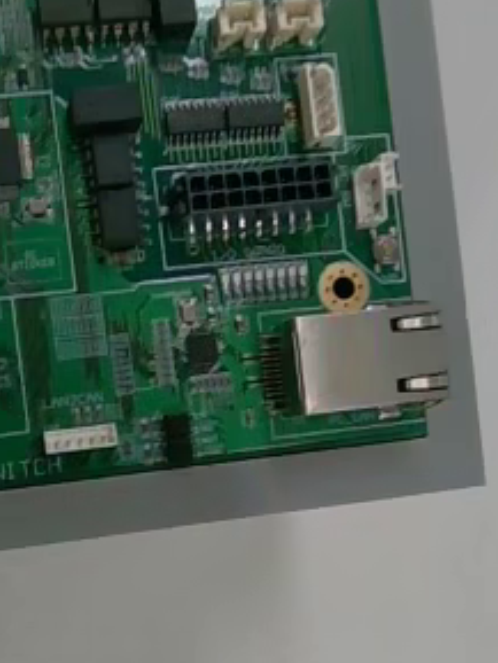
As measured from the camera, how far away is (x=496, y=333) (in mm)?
321

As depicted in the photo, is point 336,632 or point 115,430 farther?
point 336,632

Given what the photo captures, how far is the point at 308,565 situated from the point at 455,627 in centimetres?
5.4

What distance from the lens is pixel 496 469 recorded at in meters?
0.313

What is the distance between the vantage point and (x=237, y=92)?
0.168 m

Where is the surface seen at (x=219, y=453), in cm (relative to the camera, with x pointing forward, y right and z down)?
(16.0, -0.5, 2.2)

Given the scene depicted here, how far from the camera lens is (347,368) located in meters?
0.153

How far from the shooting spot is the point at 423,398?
0.509 ft

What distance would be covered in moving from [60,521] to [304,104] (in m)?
0.085

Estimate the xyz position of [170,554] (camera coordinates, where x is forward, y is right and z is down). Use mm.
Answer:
(288, -25, 72)

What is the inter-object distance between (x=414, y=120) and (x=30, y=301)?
3.02 inches

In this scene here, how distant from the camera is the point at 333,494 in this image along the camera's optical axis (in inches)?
6.41

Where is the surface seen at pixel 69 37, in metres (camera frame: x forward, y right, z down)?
(0.163, -0.031, -0.051)

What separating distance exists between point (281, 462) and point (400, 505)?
0.155 m

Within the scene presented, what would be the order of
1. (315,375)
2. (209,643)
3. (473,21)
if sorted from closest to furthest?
1. (315,375)
2. (209,643)
3. (473,21)

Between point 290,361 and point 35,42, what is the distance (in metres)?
0.071

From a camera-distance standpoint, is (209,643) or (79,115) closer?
(79,115)

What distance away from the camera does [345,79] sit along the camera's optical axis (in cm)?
17.3

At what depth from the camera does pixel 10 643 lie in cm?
27.2

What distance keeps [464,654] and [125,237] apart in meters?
0.213

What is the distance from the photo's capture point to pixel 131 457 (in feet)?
0.512

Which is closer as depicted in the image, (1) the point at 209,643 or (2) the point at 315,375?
(2) the point at 315,375

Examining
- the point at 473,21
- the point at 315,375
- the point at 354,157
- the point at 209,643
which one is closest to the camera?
the point at 315,375
